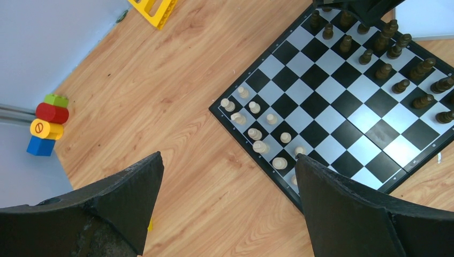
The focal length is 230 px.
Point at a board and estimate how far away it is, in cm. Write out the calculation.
Location: (355, 123)
Endpoints: (273, 181), (412, 42)
Size in the image = √((412 - 273)² + (181 - 42)²) = 197 px
True size ≈ 28.3 cm
Depth = focal length × true size / size in the image = 230 × 28.3 / 197 = 33.0 cm
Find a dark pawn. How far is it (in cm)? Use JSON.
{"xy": [421, 101], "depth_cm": 30.4}
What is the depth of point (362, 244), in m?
0.07
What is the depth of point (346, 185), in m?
0.09
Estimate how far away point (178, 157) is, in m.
0.43
